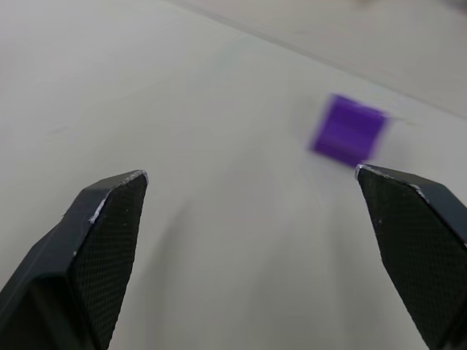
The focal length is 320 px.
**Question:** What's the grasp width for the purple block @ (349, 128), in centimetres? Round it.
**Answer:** 3 centimetres

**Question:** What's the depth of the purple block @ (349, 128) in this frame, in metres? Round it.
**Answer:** 0.16 metres

